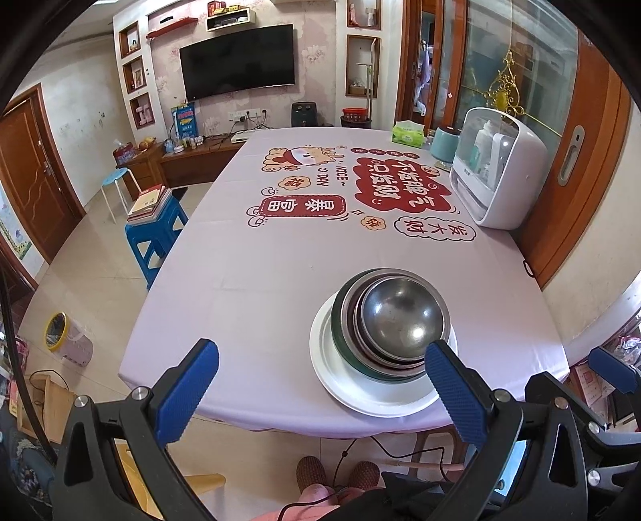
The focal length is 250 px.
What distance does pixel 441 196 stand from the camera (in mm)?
628

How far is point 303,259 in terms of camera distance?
1.545 ft

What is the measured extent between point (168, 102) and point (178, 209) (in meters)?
1.67

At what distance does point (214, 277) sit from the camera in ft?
1.46

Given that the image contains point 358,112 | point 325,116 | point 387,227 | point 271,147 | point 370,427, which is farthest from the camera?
point 325,116

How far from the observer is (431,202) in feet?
1.98

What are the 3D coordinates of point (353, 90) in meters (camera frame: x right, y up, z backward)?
(0.305, 1.593, -1.725)

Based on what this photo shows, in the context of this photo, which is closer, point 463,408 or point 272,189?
point 463,408

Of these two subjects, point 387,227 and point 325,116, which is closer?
point 387,227

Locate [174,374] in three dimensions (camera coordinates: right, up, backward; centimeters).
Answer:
(-5.5, -3.9, -7.6)

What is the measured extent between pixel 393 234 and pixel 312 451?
881 millimetres

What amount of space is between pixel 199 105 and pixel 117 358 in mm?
2329

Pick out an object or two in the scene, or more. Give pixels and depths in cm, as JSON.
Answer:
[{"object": "lilac tablecloth", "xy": [281, 261], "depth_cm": 46.8}, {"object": "white dish cabinet", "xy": [497, 168], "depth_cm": 42.5}, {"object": "teal canister", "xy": [445, 144], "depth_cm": 75.4}, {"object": "white plate", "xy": [341, 385], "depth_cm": 31.6}, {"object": "tissue box", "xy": [409, 134], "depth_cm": 85.2}]

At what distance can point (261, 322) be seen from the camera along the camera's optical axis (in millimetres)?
383

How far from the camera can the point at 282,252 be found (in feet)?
1.59

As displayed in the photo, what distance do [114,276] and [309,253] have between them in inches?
71.96

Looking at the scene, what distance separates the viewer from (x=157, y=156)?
187.3cm

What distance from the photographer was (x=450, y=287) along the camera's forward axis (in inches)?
16.59
